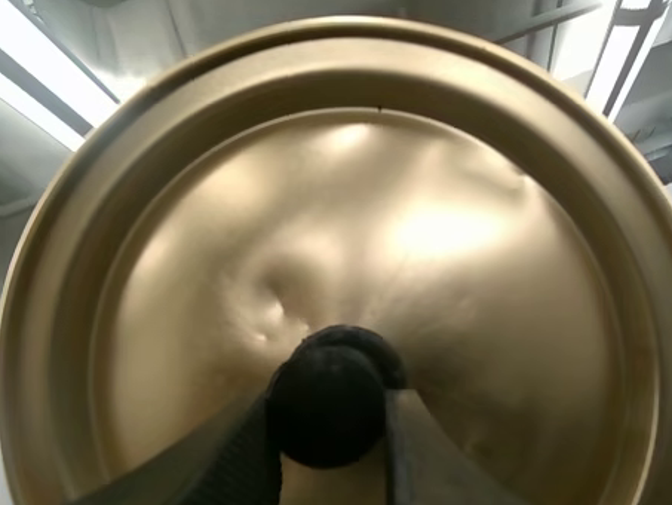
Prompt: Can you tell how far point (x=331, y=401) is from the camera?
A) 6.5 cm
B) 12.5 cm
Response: B

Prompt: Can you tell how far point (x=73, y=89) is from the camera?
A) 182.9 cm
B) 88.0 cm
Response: A

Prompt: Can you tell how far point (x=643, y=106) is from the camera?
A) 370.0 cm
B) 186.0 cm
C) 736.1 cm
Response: A

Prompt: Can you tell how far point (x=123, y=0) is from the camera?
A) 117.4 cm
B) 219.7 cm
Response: B

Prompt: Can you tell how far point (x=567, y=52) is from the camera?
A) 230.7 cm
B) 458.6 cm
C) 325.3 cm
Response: A

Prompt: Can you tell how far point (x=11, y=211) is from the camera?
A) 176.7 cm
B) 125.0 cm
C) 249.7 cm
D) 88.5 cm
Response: C

